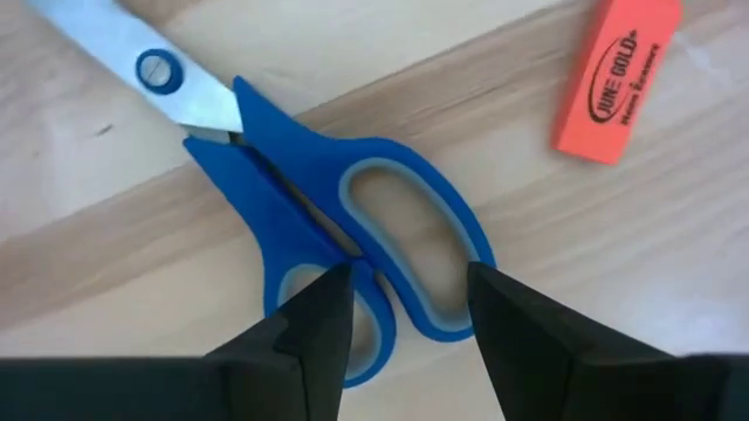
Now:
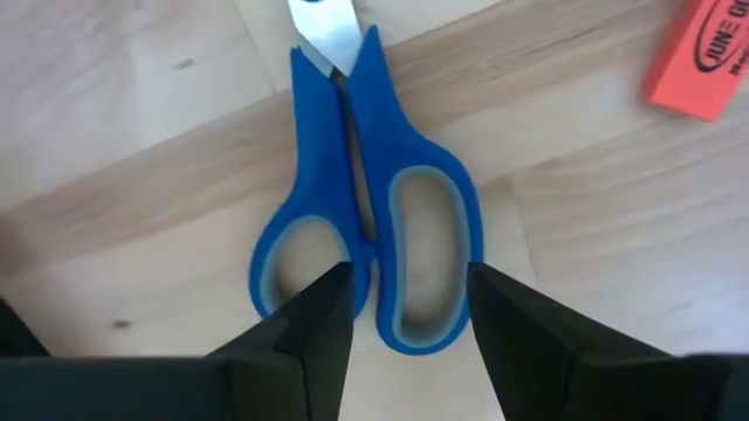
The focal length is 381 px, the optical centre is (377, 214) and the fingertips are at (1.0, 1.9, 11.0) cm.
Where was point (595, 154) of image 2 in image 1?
[521, 197]
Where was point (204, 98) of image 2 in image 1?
[127, 163]
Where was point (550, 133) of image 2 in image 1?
[476, 181]
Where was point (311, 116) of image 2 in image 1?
[235, 178]
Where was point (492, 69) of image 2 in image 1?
[413, 125]
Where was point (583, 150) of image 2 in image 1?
[510, 193]
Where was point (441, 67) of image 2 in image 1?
[367, 124]
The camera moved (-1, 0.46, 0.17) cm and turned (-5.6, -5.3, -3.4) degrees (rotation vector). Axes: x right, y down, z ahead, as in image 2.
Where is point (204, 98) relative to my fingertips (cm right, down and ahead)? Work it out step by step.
Same point in image 1: (127, 163)
Lens distortion: small
Corrected for the turn = (127, 163) rotated by (5.6, 5.3, 3.4) degrees = (175, 115)
Parallax in x = 175 - 204 = -29 px
Pixels from centre = 175 - 377 = -202 px
Depth = (focal length * move right - pixels from centre * move ahead) / parallax = (381 * (-1) - (-202) * 0.17) / (-29) = (-381 - (-34.34)) / (-29) = -346.66 / (-29) = 12.0 cm
Right of the camera = (x - centre x) * depth / focal length = (204 - 377) * 12.0 / 381 = -5.4 cm
Down from the camera = (y - centre y) * depth / focal length = (98 - 214) * 12.0 / 381 = -3.7 cm
Offset = (right, down, depth) - fingertips = (-5.4, -3.7, 12.0) - (1.0, 1.9, 11.0) = (-6.4, -5.6, 1.0) cm
Between the fingers? no
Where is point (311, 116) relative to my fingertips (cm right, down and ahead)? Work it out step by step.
Same point in image 1: (235, 178)
Lens distortion: small
Corrected for the turn = (235, 178) rotated by (5.6, 5.3, 3.4) degrees = (276, 134)
Parallax in x = 276 - 311 = -35 px
Pixels from centre = 276 - 377 = -101 px
Depth = (focal length * move right - pixels from centre * move ahead) / parallax = (381 * (-1) - (-101) * 0.17) / (-35) = (-381 - (-17.17)) / (-35) = -363.83 / (-35) = 10.4 cm
Right of the camera = (x - centre x) * depth / focal length = (311 - 377) * 10.4 / 381 = -1.8 cm
Down from the camera = (y - centre y) * depth / focal length = (116 - 214) * 10.4 / 381 = -2.7 cm
Offset = (right, down, depth) - fingertips = (-1.8, -2.7, 10.4) - (1.0, 1.9, 11.0) = (-2.8, -4.6, -0.6) cm
Between the fingers? no
